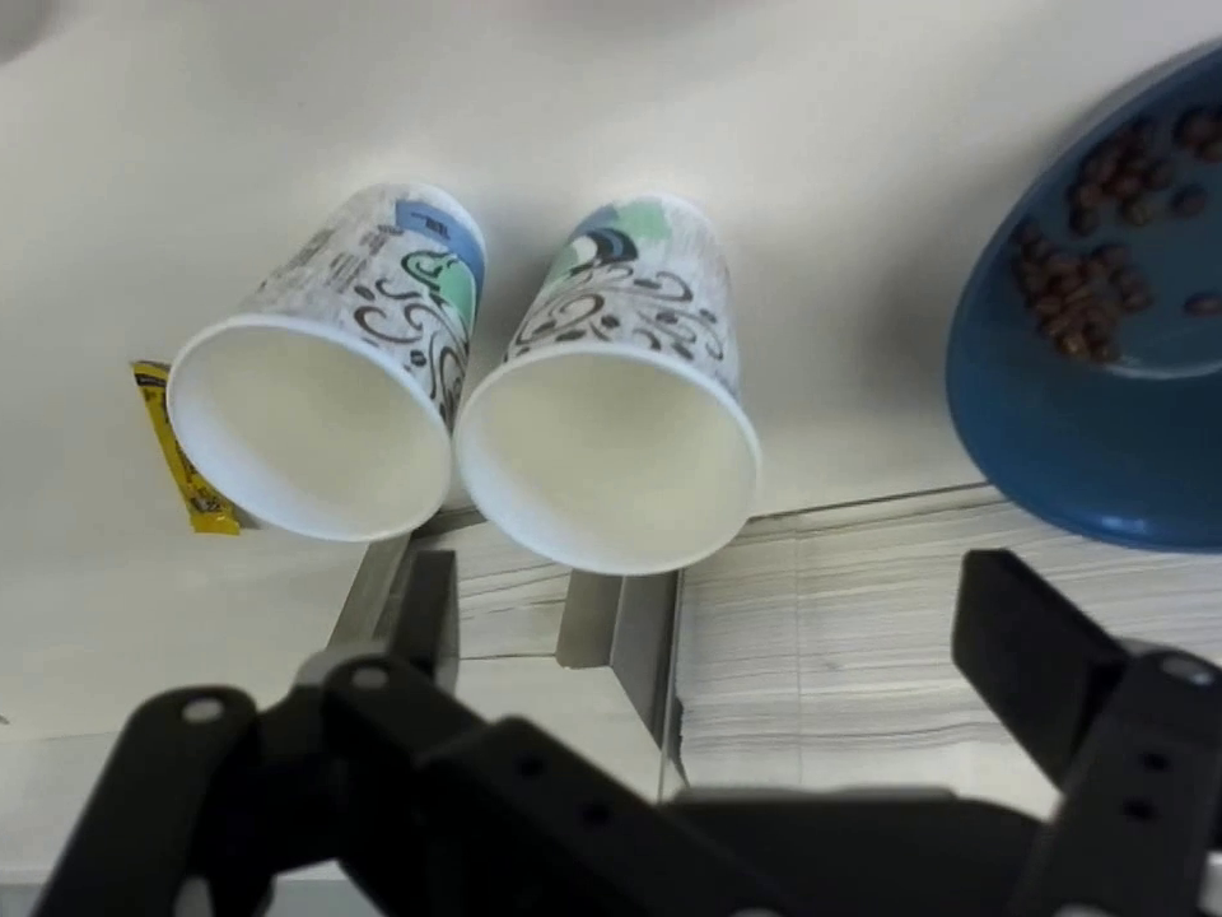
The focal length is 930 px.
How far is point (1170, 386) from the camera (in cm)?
33.9
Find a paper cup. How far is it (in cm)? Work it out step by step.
Location: (320, 380)
Endpoints: (293, 530), (346, 201)
Apparent size = √((346 - 293)² + (530 - 201)²) = 333 px
Actual size ≈ 11.4 cm
Depth = focal length · actual size / apparent size = 930 · 11.4 / 333 = 31.8 cm
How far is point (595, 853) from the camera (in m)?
0.080
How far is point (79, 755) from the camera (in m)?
0.689
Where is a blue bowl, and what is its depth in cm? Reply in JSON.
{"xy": [1169, 450], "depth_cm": 33.1}
